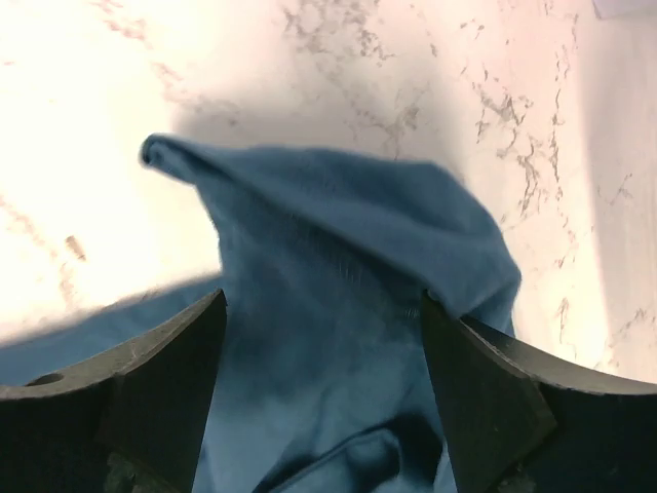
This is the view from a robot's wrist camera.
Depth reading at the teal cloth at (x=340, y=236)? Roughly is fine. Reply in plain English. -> It's about 15 cm away.
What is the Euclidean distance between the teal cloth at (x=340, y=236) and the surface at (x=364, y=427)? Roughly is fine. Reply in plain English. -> That's roughly 10 cm.
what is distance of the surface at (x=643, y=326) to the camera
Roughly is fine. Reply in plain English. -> Maybe 17 cm.
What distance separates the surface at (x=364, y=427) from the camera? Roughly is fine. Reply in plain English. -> I'd estimate 19 cm.
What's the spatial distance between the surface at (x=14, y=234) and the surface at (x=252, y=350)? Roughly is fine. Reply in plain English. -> About 12 cm.
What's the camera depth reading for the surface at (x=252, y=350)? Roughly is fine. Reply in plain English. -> 18 cm from the camera.
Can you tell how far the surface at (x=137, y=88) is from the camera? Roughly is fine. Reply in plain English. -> Roughly 16 cm from the viewpoint.
